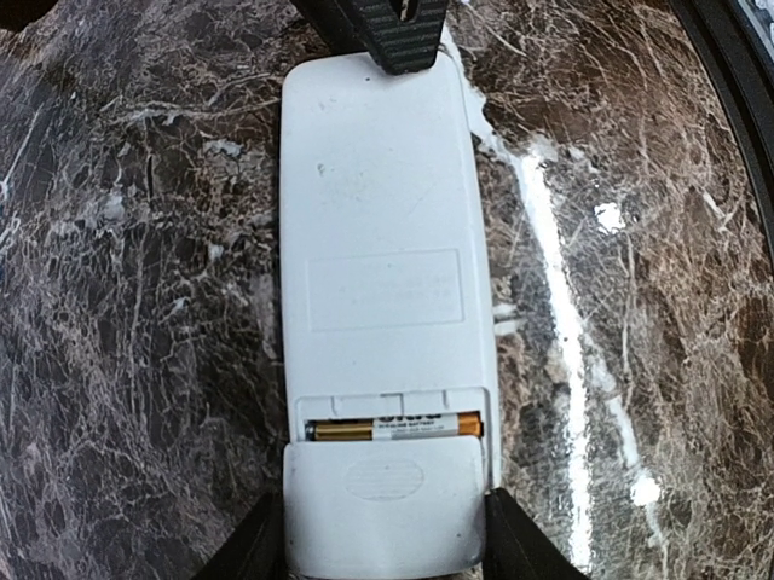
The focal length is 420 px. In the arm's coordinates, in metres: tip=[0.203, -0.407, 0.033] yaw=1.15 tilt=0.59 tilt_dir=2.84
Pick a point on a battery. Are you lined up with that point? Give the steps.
Battery: pixel (452, 423)
Where the gripper would land: (386, 511)
Offset right in the picture ≈ 0.016 m
Offset up in the picture ≈ 0.023 m
Picture right, in the arm's axes = (cos(yaw), sin(yaw)) = (cos(1.15), sin(1.15)) = (0.408, 0.913)
Picture up, in the arm's axes = (-sin(yaw), cos(yaw)) = (-0.913, 0.408)
Move = offset right × picture right + offset up × picture up = 0.016 × (0.408, 0.913) + 0.023 × (-0.913, 0.408) = (-0.014, 0.024) m
Goal = tip + move = (0.203, -0.407) + (-0.014, 0.024) = (0.189, -0.383) m
Distance to move = √((-0.014)² + 0.024²) = 0.028 m
Lined up (within 0.02 m)? 0.028 ≥ 0.02, so no
